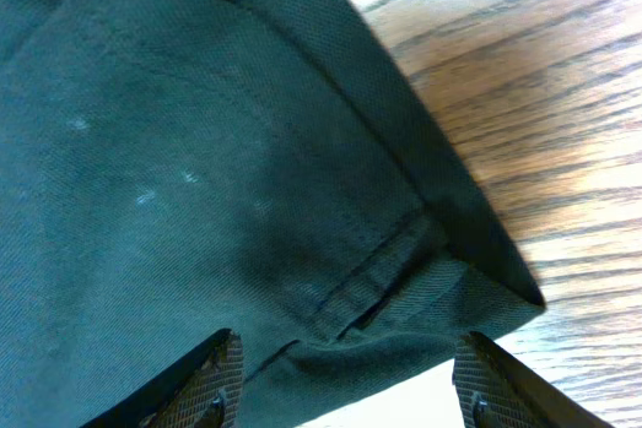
Looking down the gripper's axis, how far ahead of the tips is the black fabric at pixel <219, 184>? A rough figure will do. 31 mm from the fingertips.
left or right of the jaws: the black fabric at pixel <219, 184> Looks like left.
Find how much the black fabric at pixel <219, 184> is above or below the end effector axis, per the wrist camera. A rough figure will do. The black fabric at pixel <219, 184> is 30 mm up.
